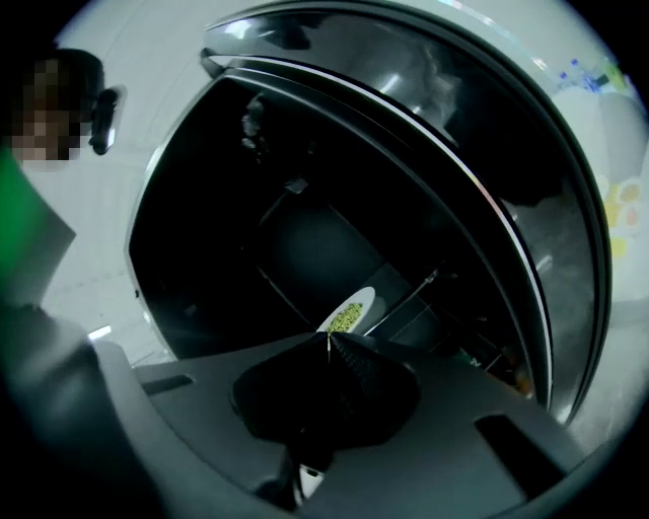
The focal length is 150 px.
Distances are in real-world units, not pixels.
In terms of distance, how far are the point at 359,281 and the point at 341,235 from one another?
0.121 metres

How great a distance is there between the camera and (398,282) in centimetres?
35.2

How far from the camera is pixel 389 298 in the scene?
0.356 metres

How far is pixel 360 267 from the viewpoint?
0.369 m

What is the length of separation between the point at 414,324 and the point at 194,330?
47.7cm

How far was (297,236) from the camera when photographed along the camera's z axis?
39.4cm

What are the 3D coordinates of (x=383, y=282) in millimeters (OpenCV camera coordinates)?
(138, 59, 359)

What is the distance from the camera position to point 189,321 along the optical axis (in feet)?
0.620

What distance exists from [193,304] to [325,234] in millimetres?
319

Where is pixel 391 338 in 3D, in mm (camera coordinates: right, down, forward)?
(174, 215, 368)

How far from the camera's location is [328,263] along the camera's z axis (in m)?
0.385

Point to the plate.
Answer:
[346, 313]

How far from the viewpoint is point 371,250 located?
1.191ft

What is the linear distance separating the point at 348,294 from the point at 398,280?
12.7 cm

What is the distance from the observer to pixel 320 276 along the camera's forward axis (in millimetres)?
390
